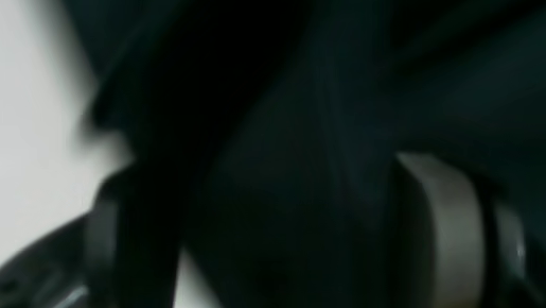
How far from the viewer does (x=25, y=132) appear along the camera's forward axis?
18.0cm

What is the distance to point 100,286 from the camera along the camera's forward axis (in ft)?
0.28

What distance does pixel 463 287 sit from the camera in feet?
0.26

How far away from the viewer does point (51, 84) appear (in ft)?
0.54

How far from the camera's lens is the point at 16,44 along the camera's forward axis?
0.17 meters
